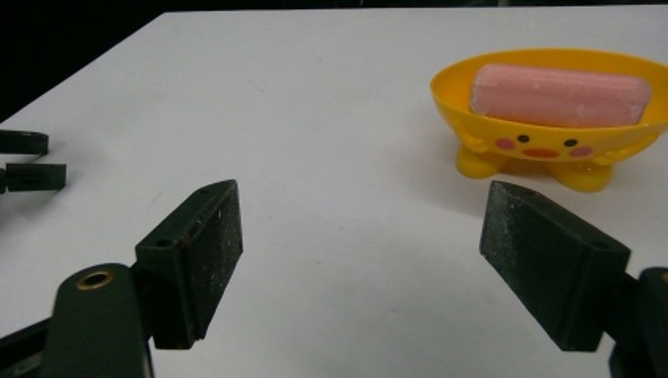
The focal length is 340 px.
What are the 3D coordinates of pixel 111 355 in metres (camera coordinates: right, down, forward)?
(-0.031, 0.023, 0.048)

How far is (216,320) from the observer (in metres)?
0.199

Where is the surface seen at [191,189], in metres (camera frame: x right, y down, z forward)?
(-0.115, 0.001, 0.277)

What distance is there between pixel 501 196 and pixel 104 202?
312 millimetres

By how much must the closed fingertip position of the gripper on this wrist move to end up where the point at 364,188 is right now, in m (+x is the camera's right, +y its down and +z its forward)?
(0.013, -0.007, 0.128)

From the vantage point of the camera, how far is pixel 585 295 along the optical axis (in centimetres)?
6.8

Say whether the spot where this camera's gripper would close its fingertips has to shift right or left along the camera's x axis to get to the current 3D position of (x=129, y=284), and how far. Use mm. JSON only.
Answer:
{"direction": "left", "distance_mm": 46}

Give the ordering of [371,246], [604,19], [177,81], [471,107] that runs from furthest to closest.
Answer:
[177,81]
[604,19]
[371,246]
[471,107]

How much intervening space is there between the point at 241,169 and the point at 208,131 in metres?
0.073

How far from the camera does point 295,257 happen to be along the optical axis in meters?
0.215

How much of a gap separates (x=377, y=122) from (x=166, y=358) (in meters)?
0.219

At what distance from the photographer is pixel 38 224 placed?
288 millimetres

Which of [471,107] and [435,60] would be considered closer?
[471,107]

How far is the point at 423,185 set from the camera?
231mm

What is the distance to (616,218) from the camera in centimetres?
18.9

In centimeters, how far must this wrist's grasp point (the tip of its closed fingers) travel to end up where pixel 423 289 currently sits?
9.7

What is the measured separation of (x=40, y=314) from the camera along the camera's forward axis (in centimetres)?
22.8

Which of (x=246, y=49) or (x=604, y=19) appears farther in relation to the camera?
(x=246, y=49)

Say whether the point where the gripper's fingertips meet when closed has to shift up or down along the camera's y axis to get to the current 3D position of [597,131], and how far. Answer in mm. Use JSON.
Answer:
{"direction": "up", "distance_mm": 33}

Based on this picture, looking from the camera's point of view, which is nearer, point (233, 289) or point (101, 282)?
point (101, 282)

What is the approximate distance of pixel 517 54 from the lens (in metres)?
0.214

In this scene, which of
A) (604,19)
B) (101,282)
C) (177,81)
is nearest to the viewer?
(101,282)

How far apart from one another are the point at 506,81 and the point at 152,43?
20.15 inches

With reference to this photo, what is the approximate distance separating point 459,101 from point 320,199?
0.372 ft

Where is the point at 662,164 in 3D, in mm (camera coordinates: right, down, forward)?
(198, -15, 205)

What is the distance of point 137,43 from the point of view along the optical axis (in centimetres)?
51.5

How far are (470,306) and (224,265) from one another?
5.41 inches
